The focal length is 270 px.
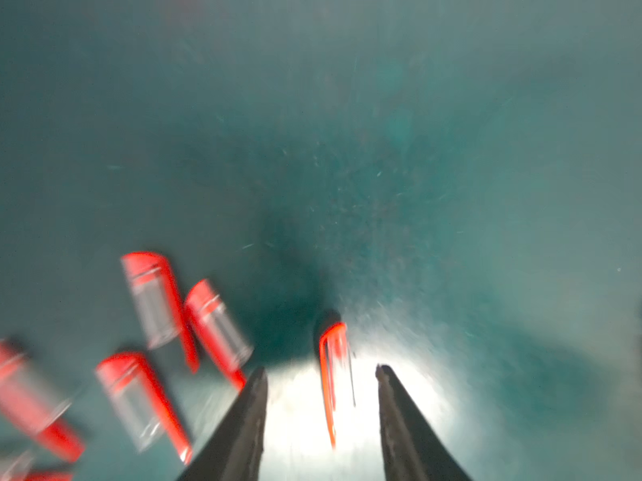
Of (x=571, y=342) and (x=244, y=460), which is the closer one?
(x=244, y=460)

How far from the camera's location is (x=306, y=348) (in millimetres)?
125

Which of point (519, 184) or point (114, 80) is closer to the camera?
point (114, 80)

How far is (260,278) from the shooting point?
0.398 ft

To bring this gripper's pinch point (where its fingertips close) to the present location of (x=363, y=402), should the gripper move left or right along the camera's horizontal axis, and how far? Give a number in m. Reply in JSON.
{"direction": "right", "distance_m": 0.020}

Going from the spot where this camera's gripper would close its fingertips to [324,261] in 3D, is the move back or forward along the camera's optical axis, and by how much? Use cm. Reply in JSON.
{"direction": "forward", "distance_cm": 2.9}

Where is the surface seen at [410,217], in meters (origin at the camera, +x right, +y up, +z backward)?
(0.043, 0.011, -0.131)

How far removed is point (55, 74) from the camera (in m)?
0.106

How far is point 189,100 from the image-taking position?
114 mm

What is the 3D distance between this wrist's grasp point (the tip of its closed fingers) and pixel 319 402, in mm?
38

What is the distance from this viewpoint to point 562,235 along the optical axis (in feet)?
0.473

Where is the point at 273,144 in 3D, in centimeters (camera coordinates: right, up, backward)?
(-2.1, 4.1, -12.0)

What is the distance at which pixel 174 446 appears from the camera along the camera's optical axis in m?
0.119

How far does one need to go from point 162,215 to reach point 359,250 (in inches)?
3.45

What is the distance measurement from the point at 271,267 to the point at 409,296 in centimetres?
6.8

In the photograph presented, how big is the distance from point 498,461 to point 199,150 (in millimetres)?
206

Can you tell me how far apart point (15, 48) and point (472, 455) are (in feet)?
0.874

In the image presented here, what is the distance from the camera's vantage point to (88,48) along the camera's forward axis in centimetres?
10.8

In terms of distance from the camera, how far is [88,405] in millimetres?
113

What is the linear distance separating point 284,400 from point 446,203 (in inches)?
4.60

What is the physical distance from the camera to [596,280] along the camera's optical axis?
0.148 metres

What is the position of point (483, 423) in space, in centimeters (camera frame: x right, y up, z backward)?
(8.3, -8.8, -14.0)

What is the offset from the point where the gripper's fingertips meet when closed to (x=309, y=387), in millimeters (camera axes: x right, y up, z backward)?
(-5, -16, -30)

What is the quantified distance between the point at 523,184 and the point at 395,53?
0.091m

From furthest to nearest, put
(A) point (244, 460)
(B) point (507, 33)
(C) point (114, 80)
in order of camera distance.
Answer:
(B) point (507, 33) → (C) point (114, 80) → (A) point (244, 460)

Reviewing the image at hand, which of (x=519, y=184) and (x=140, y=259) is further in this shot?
(x=519, y=184)

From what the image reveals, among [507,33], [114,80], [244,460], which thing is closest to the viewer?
[244,460]
